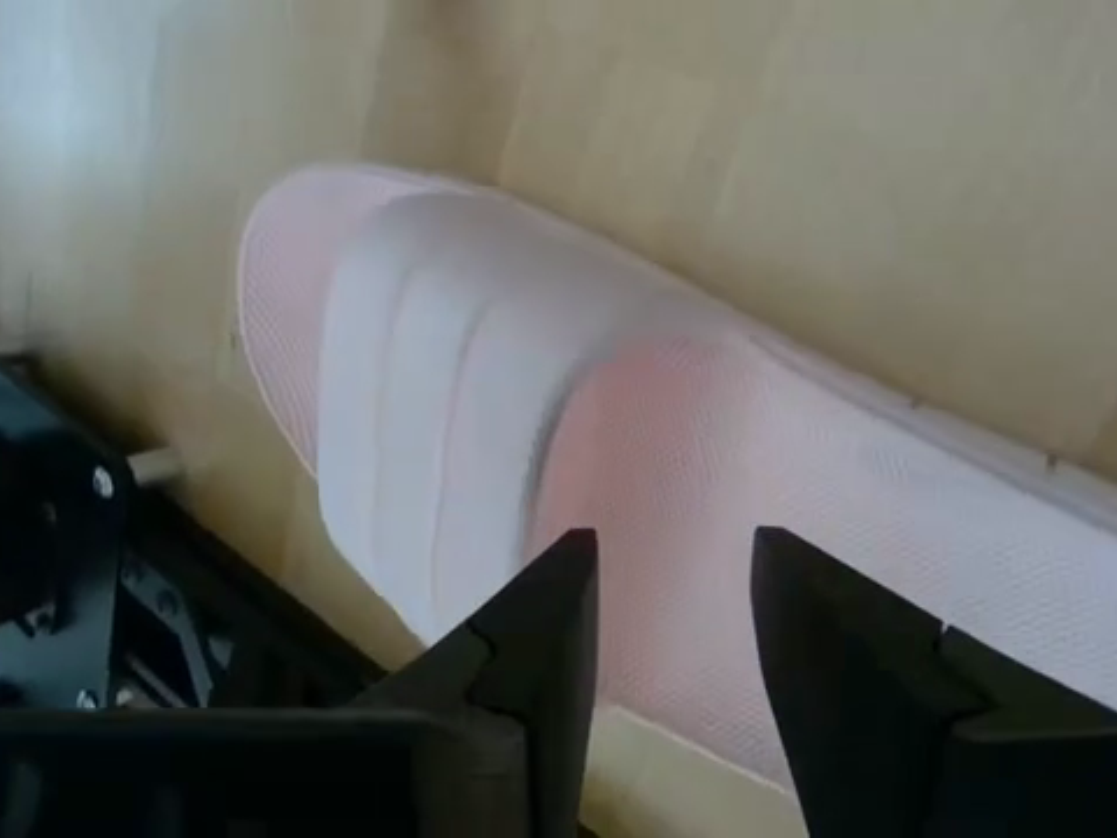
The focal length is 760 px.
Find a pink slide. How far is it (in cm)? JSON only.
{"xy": [520, 394], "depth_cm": 12.3}
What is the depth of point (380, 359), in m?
0.14
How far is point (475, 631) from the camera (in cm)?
7.2
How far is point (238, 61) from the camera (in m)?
0.22
